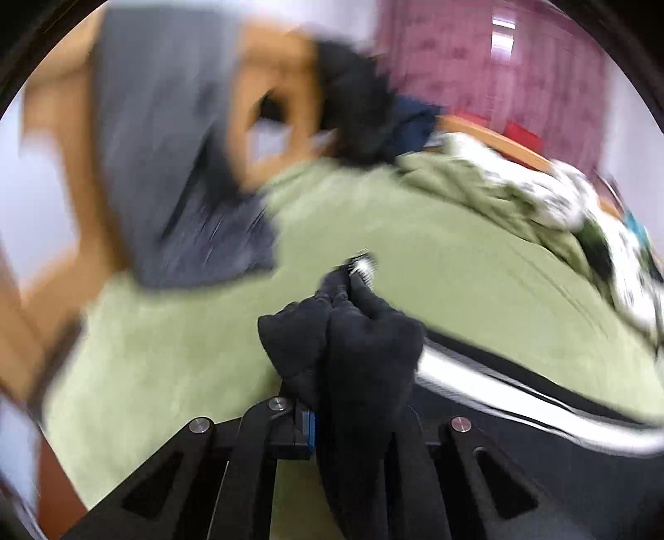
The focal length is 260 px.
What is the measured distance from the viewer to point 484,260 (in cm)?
42.1

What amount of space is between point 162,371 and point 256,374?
87mm

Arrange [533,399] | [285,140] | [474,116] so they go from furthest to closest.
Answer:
[474,116] → [285,140] → [533,399]

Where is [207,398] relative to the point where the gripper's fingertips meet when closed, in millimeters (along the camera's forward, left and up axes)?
(49, 98, -54)

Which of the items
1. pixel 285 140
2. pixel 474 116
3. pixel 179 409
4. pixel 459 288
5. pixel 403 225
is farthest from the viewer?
pixel 474 116

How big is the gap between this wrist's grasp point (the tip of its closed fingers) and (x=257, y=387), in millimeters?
102

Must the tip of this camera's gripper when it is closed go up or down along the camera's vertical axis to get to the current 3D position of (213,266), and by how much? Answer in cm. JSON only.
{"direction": "up", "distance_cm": 6.2}

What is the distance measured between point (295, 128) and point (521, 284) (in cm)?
61.3

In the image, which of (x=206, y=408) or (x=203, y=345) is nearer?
(x=206, y=408)

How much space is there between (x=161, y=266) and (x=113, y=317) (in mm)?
87

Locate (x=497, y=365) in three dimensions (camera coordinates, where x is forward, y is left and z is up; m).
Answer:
(0.216, -0.177, -0.080)

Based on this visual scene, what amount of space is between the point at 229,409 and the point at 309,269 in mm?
204

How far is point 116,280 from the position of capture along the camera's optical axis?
0.817 ft

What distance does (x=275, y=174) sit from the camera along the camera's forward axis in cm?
53.9

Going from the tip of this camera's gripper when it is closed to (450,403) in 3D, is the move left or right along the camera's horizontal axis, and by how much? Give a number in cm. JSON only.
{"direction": "right", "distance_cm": 11.1}

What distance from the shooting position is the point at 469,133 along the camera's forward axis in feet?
2.370

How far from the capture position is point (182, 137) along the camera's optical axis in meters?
0.232

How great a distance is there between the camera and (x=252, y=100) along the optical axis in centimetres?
37.7

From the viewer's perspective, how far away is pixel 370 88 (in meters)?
0.540

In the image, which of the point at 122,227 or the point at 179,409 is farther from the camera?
the point at 122,227

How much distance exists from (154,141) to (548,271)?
2.509 ft

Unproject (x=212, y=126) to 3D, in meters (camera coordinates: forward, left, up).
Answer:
(0.265, 0.153, 0.216)

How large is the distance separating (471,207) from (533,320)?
0.427 m

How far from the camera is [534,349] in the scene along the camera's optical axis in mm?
264

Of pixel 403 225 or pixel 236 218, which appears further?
pixel 403 225

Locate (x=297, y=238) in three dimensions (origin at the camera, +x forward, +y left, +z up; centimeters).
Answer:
(38.5, 4.7, 7.7)

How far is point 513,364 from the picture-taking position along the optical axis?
21.3 centimetres
